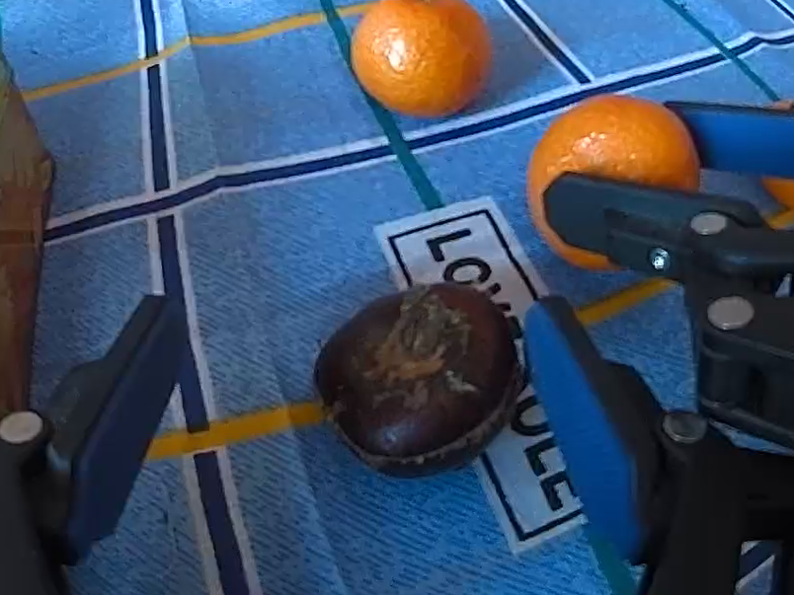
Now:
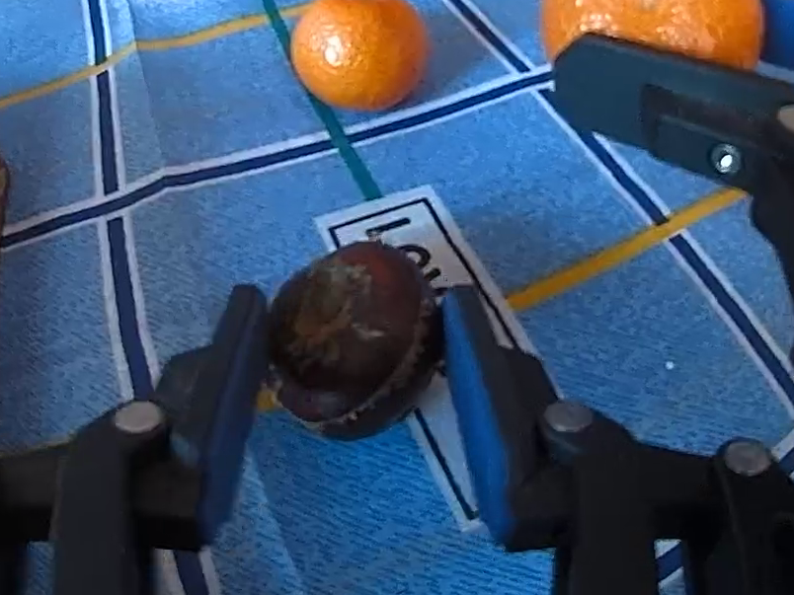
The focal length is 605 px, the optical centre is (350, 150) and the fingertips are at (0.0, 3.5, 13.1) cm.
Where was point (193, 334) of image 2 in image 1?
[248, 343]
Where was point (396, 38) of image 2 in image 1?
[462, 45]
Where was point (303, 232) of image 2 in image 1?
[363, 241]
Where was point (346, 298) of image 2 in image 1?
[441, 341]
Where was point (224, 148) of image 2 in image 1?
[281, 149]
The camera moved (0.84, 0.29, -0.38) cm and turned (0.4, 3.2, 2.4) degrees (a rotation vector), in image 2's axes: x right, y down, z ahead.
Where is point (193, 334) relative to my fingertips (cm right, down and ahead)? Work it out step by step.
Match in image 1: (248, 343)
Lens distortion: too large to triangulate
Depth by eye ≈ 14.6 cm
Right of the camera ≈ -4.0 cm
Down from the camera ≈ 4.7 cm
From the fingertips = (right, down, depth) − fingertips = (-4.0, 4.7, 14.6) − (0.0, 3.5, 13.1) = (-4.0, 1.2, 1.5) cm
If I closed now, would that point be between the fingertips? maybe
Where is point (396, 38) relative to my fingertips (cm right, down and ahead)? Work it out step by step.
Match in image 1: (462, 45)
Lens distortion: small
Corrected for the turn = (462, 45) rotated by (-0.4, -3.2, -2.4) degrees = (423, 46)
Disparity in x = 423 − 396 = 27 px
Pixels from centre = 423 − 350 = 73 px
Depth = (focal length × move right − pixels from centre × move ahead) ÷ disparity = (605 × 0.84 − 73 × (-0.38)) ÷ 27 = (508.2 − (-27.74)) ÷ 27 = 535.94 ÷ 27 = 19.8 cm
Right of the camera = (x − centre x) × depth ÷ focal length = (396 − 350) × 19.8 ÷ 605 = 1.5 cm
Down from the camera = (y − centre y) × depth ÷ focal length = (38 − 150) × 19.8 ÷ 605 = -3.7 cm
From the fingertips = (right, down, depth) − fingertips = (1.5, -3.7, 19.8) − (0.0, 3.5, 13.1) = (1.5, -7.2, 6.7) cm
If I closed now, would that point be between the fingertips? no
